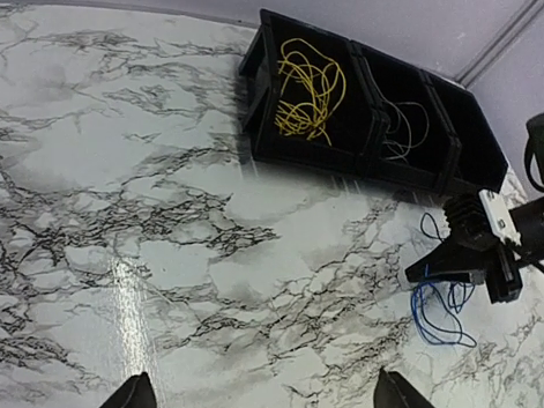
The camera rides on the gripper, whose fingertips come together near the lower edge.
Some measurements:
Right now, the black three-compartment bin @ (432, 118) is 0.44 m from the gripper tips.
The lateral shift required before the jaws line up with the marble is 0.14 m to the left.
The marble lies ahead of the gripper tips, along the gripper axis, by 0.18 m.
